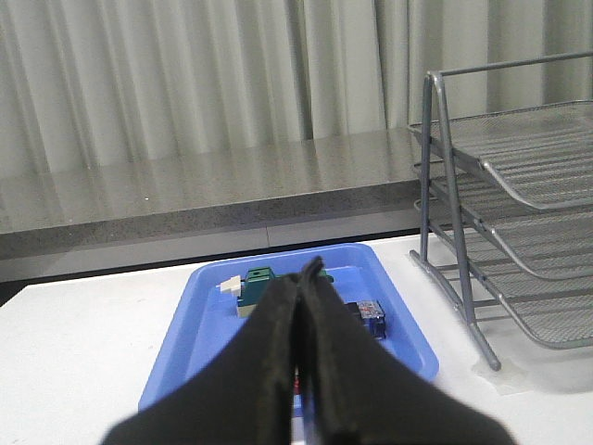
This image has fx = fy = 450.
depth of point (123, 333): 56.9 cm
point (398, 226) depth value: 75.7 cm
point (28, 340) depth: 58.5 cm
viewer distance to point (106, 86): 119.4 cm
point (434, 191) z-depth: 55.7 cm
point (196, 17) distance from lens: 112.5 cm
